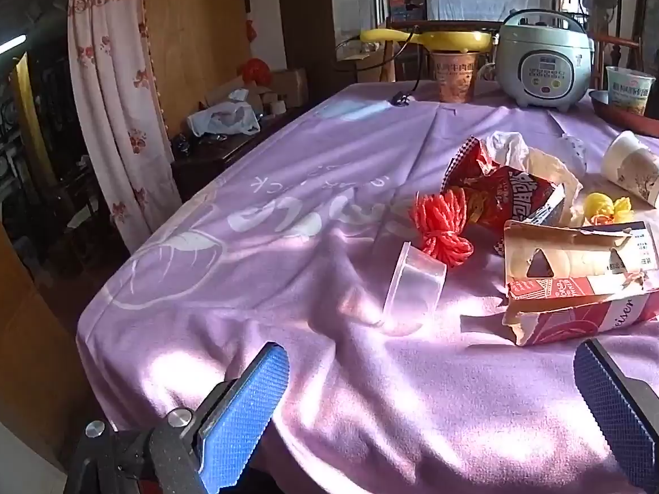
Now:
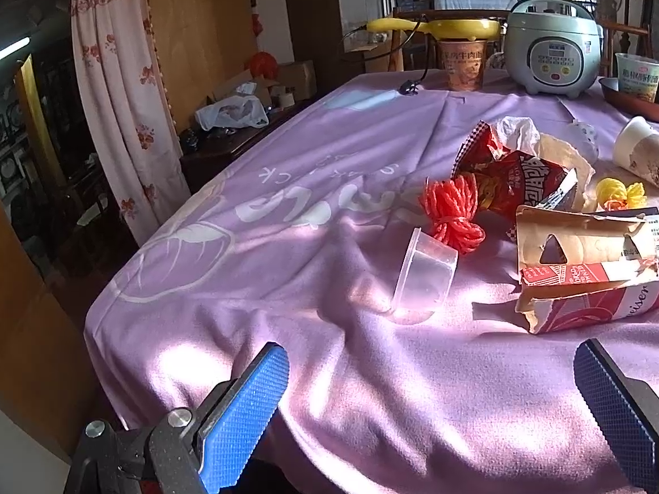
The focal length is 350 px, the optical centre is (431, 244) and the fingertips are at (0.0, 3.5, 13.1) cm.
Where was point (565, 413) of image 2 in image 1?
[550, 423]
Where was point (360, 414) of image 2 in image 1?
[351, 424]
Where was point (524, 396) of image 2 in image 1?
[510, 406]
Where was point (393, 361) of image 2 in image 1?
[383, 372]
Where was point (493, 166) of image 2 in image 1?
[482, 181]
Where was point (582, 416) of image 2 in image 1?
[567, 426]
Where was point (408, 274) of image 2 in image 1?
[398, 287]
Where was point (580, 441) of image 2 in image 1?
[565, 449]
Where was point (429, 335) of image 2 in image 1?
[418, 347]
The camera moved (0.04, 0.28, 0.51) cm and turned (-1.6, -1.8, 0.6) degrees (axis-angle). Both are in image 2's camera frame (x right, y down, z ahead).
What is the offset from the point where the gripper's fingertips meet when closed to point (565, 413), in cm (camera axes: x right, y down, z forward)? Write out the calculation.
Match in image 1: (550, 423)
Lens distortion: too large to triangulate
Depth ≈ 15.6 cm
Right of the camera ≈ 6.9 cm
Down from the camera ≈ 8.7 cm
From the fingertips = (right, down, depth) - fingertips = (6.9, 8.7, 15.6) - (0.0, 3.5, 13.1) = (6.9, 5.2, 2.5) cm
Between the fingers? no
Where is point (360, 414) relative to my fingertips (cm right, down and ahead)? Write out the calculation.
Match in image 1: (351, 424)
Lens distortion: too large to triangulate
Depth ≈ 16.3 cm
Right of the camera ≈ -3.7 cm
Down from the camera ≈ 8.8 cm
From the fingertips = (right, down, depth) - fingertips = (-3.7, 8.8, 16.3) - (0.0, 3.5, 13.1) = (-3.7, 5.3, 3.2) cm
Between the fingers? no
